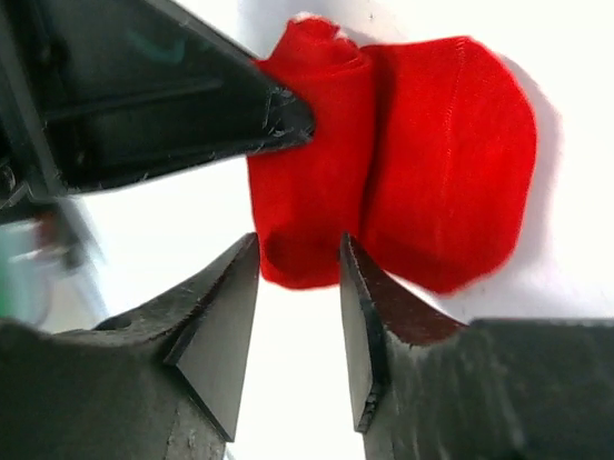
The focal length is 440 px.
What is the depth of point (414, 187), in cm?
14.2
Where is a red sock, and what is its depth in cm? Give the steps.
Pixel: (306, 188)
Edges: (295, 287), (326, 21)
Size in pixels = √((326 - 295)² + (287 - 21)²) = 268 px
Physical size ≈ 8.9 cm
Depth = focal length × physical size / size in pixels = 440 × 8.9 / 268 = 14.6 cm
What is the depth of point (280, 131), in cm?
12.8
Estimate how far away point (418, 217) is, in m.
0.142
